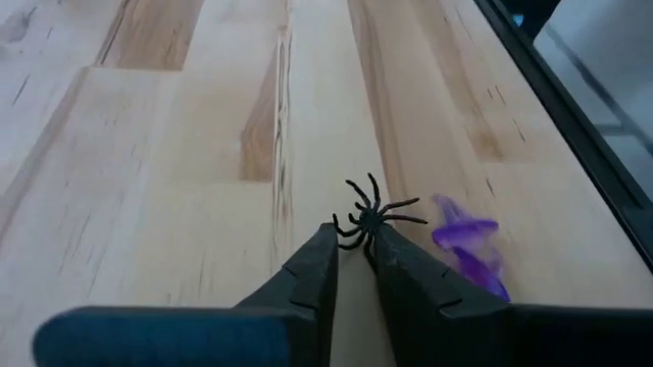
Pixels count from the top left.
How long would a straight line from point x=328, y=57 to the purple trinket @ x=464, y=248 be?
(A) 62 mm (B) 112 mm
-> B
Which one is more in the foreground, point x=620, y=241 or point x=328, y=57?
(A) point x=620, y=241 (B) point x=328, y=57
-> A
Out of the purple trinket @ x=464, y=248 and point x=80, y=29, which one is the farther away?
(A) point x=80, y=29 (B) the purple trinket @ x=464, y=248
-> A
